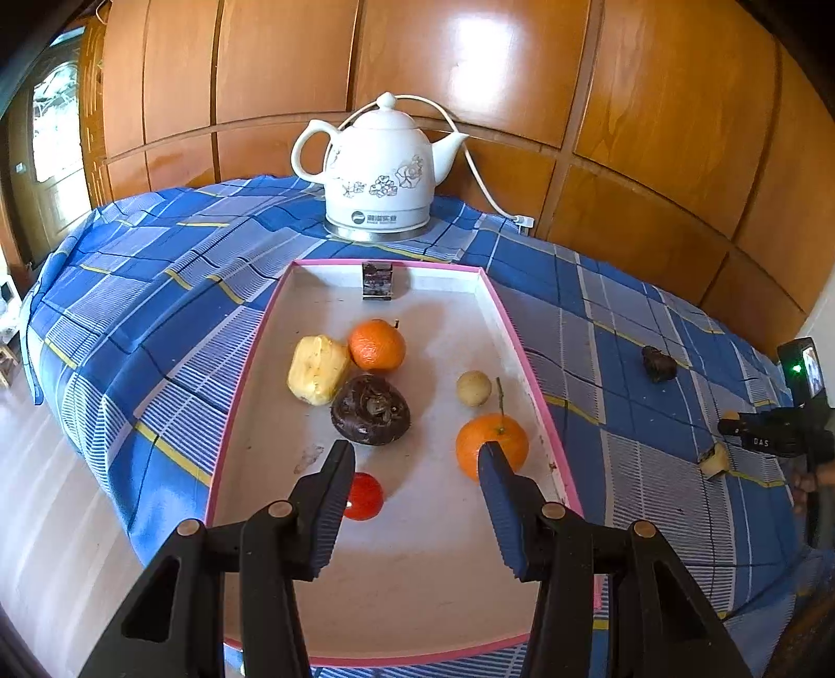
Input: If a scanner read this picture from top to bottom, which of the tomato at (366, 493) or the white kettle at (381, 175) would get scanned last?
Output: The tomato
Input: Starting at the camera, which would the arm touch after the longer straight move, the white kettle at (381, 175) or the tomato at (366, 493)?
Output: The white kettle
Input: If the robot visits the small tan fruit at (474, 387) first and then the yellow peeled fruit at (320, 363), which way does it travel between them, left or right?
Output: Left
